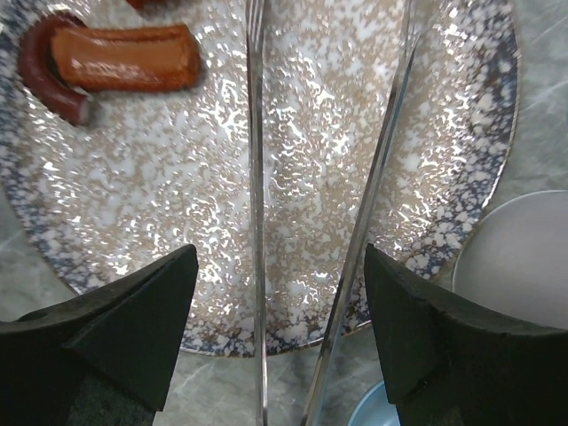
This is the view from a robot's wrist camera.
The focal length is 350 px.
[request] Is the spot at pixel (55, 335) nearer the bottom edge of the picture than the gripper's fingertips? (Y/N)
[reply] Y.
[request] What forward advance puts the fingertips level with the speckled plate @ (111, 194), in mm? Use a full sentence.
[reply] Only counting the approach direction, the speckled plate @ (111, 194) is forward of the fingertip plane by 51 millimetres.
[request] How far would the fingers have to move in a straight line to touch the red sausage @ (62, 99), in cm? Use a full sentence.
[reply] The red sausage @ (62, 99) is located 14.1 centimetres from the end effector's fingertips.
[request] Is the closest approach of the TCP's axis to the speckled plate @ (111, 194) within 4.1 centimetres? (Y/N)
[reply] N.
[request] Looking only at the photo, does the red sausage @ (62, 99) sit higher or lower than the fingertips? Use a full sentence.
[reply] The red sausage @ (62, 99) is higher in the photo.
